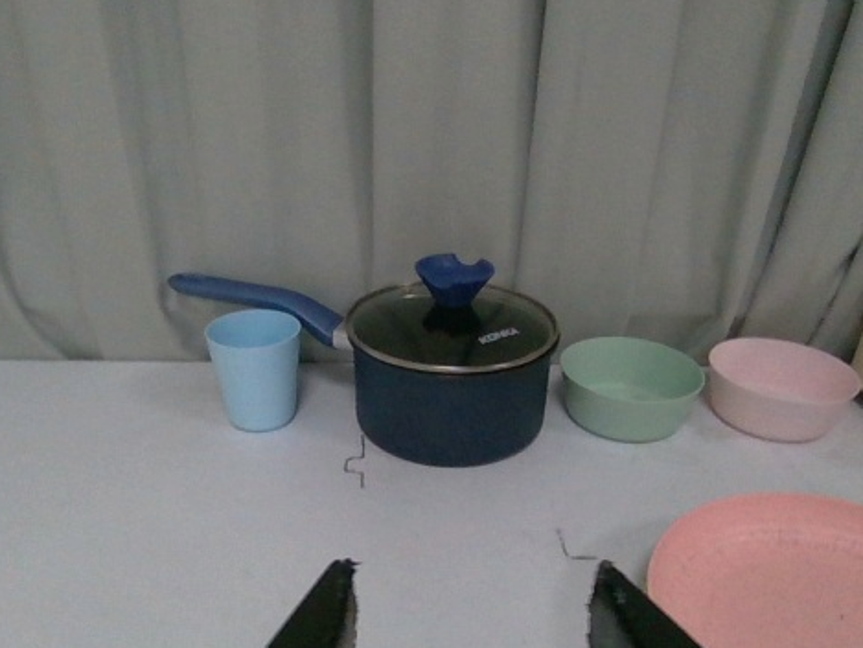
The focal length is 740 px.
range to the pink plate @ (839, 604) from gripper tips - 43 cm
